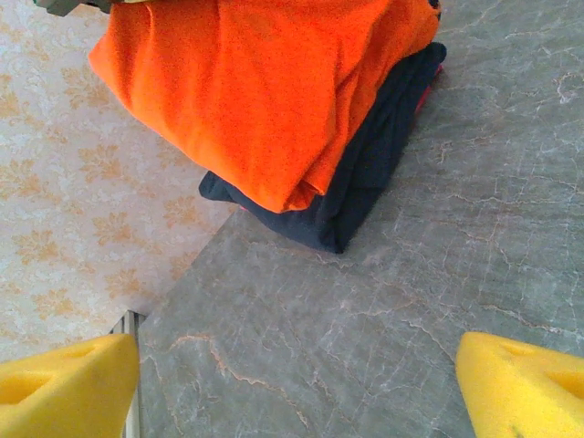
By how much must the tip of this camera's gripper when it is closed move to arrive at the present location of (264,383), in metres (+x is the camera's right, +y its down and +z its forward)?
(-0.027, 0.104, 0.202)

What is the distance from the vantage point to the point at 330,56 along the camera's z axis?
0.221 meters

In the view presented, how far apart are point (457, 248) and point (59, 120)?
449 millimetres

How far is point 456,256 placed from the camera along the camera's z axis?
23.8 centimetres

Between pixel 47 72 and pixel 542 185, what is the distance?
486mm

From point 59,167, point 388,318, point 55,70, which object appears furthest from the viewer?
point 59,167

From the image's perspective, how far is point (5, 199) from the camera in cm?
43.1

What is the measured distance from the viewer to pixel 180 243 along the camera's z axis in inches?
21.64

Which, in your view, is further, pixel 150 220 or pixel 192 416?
pixel 150 220

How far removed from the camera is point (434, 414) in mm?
199

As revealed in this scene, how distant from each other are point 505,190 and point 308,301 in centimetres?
17.4

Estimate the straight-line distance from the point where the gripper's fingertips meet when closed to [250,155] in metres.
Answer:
0.153

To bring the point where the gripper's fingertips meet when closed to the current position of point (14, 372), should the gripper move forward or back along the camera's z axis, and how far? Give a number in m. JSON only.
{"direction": "back", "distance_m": 0.023}

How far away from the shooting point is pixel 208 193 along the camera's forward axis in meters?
0.400

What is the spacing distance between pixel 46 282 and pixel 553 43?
2.070ft

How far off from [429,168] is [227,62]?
0.178m

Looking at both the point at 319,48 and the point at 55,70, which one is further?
the point at 55,70

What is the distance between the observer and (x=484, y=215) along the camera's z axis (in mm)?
239

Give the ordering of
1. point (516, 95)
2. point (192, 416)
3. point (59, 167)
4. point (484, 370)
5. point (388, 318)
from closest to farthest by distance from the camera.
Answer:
point (484, 370), point (388, 318), point (516, 95), point (192, 416), point (59, 167)

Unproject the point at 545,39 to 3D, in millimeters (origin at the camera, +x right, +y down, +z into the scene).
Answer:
(197, -139, 278)

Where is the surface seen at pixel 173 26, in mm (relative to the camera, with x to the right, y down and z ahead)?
(-70, -109, 202)

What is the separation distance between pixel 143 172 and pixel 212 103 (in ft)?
1.018

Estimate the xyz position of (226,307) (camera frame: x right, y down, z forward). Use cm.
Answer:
(-7.5, 9.9, 38.6)

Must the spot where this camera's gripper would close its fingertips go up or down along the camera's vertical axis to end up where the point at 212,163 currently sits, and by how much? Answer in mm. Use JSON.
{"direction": "up", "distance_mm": 69}

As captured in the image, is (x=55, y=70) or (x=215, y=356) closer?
(x=215, y=356)

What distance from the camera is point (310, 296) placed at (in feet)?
1.016

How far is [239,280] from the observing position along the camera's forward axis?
1.297 ft
